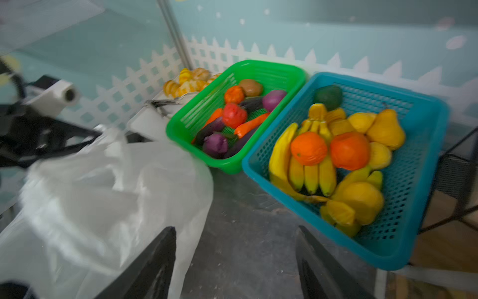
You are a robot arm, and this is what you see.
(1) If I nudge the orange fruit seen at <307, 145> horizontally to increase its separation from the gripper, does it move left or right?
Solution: right
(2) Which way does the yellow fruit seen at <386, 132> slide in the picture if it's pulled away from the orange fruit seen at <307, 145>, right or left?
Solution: right
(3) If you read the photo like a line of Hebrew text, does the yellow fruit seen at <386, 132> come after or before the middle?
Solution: before
